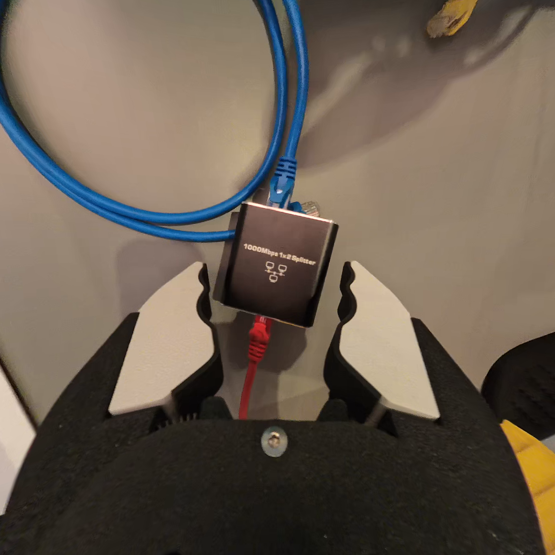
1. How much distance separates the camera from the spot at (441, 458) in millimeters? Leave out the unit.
51
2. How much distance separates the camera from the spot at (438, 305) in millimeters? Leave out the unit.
207
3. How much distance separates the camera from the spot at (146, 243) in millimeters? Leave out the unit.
139
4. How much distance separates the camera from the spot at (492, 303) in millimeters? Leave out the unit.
223
